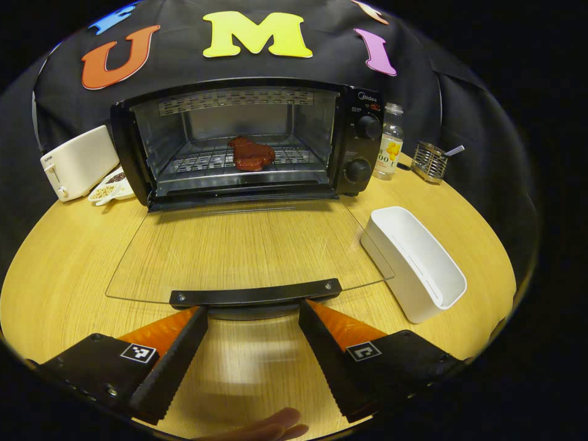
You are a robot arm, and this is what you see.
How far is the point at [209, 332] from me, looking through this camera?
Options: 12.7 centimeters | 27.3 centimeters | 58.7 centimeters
12.7 centimeters
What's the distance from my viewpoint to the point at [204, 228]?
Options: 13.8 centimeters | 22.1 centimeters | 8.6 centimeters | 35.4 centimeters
22.1 centimeters
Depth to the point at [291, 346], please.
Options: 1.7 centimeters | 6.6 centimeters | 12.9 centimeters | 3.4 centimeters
12.9 centimeters
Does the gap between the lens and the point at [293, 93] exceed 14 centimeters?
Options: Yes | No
Yes
